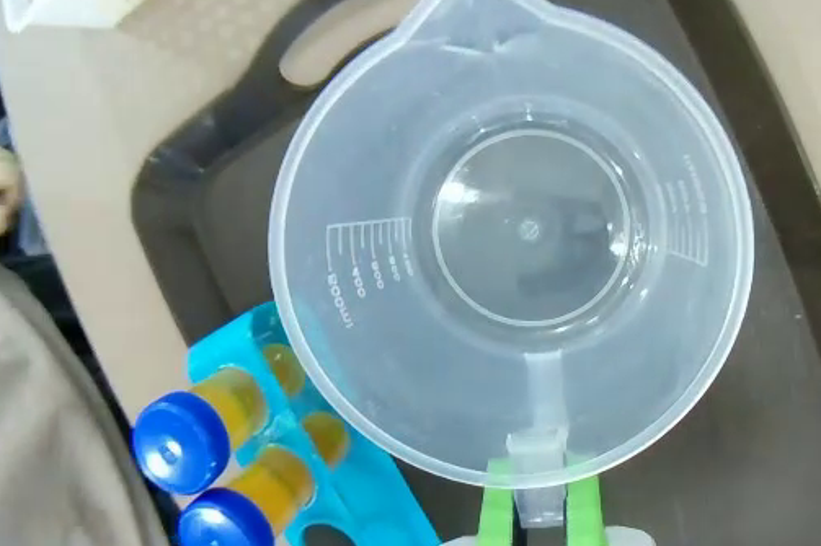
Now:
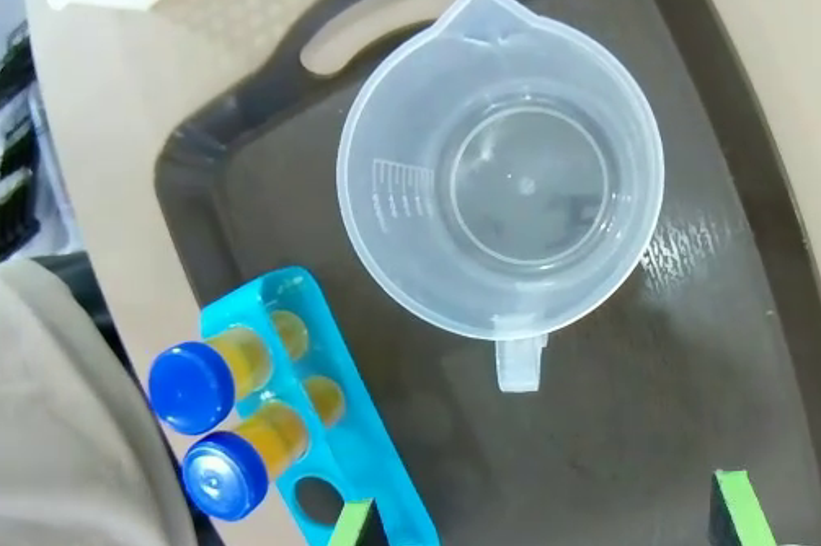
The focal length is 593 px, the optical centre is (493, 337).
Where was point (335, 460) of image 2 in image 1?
[343, 502]
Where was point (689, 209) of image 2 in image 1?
hidden
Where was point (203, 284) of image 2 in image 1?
[189, 319]
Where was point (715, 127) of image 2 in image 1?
[732, 122]
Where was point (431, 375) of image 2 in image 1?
hidden
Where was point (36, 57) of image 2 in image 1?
[2, 85]
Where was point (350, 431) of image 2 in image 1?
[356, 467]
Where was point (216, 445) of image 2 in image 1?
[215, 506]
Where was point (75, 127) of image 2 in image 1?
[46, 157]
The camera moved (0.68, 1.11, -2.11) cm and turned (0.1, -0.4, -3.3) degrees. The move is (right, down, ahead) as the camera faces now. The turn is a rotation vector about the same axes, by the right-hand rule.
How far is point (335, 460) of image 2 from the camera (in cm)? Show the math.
Match in image 1: (343, 502)
Lens distortion: too large to triangulate
Depth by eye ≈ 25.8 cm
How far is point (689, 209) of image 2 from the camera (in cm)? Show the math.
Match in image 1: hidden, so can't triangulate
Depth by eye ≈ 26.4 cm
